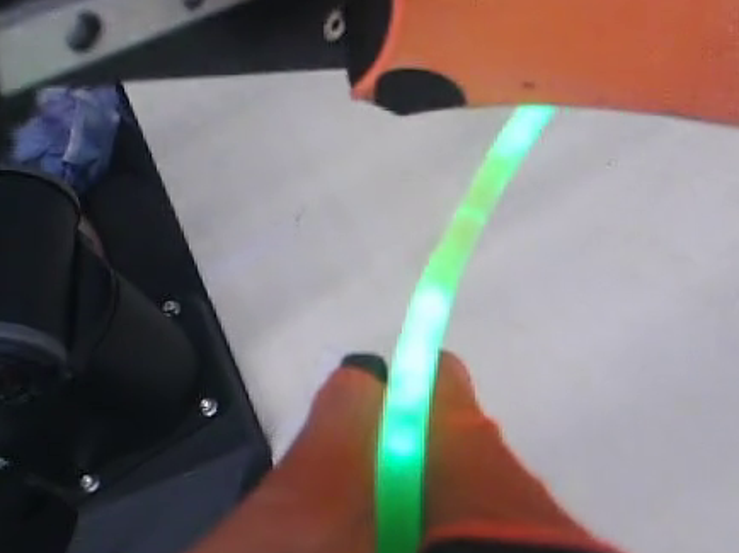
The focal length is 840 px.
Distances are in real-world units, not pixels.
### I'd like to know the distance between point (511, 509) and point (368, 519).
1.3 cm

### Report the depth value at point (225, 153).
60.6 cm

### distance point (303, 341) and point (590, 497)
18.3 cm

